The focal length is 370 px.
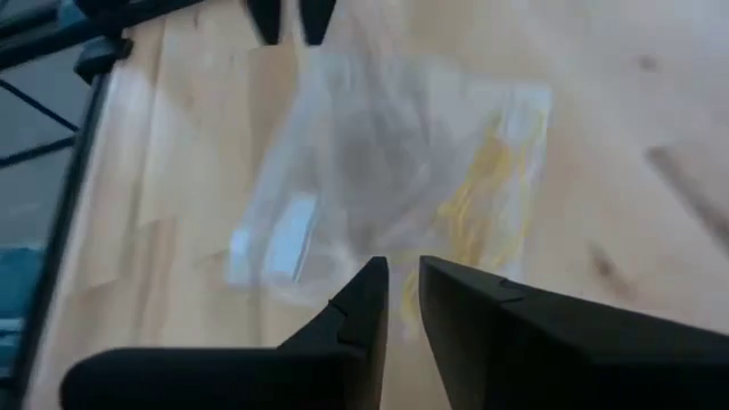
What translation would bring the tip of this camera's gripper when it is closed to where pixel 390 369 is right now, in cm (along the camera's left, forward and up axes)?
(0.0, 6.2, -5.7)

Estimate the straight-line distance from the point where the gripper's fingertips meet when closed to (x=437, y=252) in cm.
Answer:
9.0

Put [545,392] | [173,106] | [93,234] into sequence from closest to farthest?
[545,392] < [93,234] < [173,106]

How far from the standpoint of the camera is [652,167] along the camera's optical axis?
19.2cm

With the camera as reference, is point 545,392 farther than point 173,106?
No

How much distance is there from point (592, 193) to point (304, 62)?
0.230 metres

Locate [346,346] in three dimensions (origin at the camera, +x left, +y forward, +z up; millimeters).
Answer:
(3, 56, -21)

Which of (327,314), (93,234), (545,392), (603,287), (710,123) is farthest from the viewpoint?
(93,234)

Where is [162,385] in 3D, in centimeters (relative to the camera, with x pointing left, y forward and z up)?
(2.0, 3.5, -1.7)

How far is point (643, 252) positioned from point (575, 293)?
0.125 ft

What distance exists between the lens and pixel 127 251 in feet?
0.795

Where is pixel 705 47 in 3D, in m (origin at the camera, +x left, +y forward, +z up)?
(-0.205, 0.222, 0.097)

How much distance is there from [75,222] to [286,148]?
6.52 inches

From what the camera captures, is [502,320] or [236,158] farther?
[236,158]

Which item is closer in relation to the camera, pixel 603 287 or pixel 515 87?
pixel 603 287

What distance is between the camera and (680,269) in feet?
0.542

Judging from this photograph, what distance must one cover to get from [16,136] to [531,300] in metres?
1.819

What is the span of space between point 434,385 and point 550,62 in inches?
8.41

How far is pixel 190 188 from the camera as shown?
25.8 centimetres

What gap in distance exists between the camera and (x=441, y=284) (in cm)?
8.8

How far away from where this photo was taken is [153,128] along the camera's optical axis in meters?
0.302

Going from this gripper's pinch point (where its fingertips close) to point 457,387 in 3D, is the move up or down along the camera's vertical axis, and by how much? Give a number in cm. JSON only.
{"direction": "down", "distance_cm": 1.9}

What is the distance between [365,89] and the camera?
0.269 metres

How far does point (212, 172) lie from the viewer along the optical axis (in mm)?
261

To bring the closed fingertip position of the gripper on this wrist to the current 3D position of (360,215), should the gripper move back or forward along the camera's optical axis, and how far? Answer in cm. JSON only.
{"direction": "forward", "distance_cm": 10.7}

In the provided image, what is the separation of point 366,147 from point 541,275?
0.128m

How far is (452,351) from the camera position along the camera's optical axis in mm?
79
